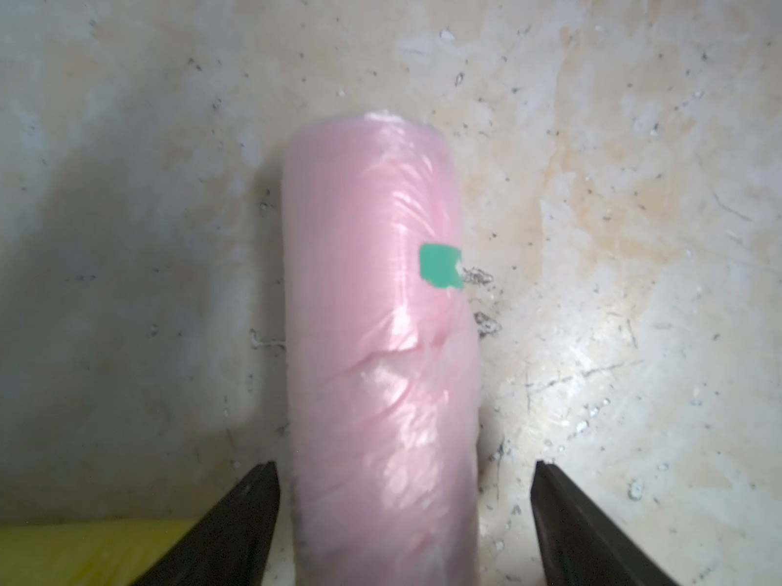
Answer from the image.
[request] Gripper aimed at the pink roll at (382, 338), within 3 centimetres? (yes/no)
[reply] no
